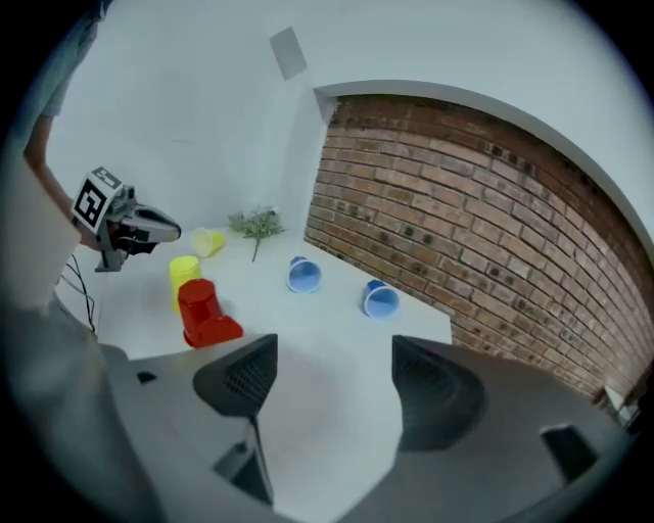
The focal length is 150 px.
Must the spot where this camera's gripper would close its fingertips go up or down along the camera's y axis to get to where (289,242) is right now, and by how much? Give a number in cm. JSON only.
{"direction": "up", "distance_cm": 11.6}

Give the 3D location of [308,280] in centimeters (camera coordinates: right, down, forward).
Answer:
(-5.3, 4.6, 34.2)

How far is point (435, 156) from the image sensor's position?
1.436 feet

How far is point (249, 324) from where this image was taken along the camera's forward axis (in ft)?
0.704

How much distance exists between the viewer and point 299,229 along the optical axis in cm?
81.7

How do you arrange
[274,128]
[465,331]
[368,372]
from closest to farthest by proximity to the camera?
[368,372] → [465,331] → [274,128]

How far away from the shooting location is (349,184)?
0.645 metres

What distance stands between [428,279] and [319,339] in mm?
524

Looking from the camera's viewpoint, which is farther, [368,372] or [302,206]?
[302,206]

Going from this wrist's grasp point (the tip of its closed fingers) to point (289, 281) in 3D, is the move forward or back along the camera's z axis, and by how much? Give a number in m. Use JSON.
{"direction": "forward", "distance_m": 0.198}

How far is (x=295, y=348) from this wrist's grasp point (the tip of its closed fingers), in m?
0.128

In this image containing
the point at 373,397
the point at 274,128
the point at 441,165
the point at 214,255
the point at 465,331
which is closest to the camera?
the point at 373,397

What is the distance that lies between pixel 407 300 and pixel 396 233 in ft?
1.000

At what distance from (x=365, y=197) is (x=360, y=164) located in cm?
14.9

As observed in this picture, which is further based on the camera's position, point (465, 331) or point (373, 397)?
point (465, 331)

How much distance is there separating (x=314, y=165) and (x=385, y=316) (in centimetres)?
73.7

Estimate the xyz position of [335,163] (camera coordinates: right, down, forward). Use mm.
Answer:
(19, -454, 657)

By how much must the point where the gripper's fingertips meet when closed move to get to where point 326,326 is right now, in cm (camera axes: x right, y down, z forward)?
(-0.2, 6.1, 14.6)

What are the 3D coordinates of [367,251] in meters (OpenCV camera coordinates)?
(0.159, -0.037, 0.672)

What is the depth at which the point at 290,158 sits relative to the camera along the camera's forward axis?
1.917ft

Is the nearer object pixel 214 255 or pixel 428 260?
pixel 214 255

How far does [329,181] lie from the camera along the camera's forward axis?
0.694 m

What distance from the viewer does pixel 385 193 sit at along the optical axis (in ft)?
1.881

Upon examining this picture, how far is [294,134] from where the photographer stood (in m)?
0.537

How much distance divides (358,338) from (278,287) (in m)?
0.188

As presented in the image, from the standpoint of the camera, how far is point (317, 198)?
2.465 feet

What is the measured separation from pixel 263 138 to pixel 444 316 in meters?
0.965
